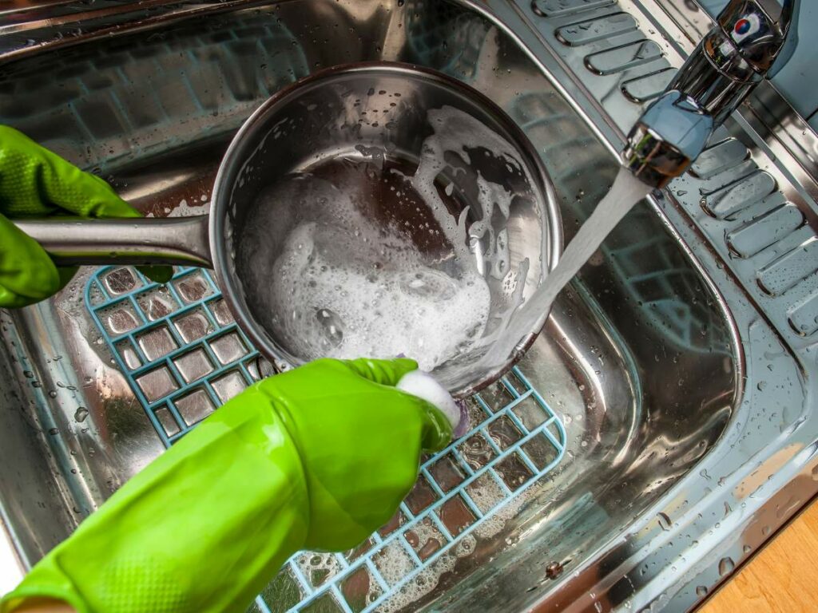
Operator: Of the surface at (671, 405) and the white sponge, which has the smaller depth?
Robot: The white sponge, it seems.
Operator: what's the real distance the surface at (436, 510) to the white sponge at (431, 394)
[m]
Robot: Best guess: 0.106 m.
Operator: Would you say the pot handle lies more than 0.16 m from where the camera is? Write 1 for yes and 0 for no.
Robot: 1
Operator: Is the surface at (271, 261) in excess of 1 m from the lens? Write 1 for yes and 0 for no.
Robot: 0
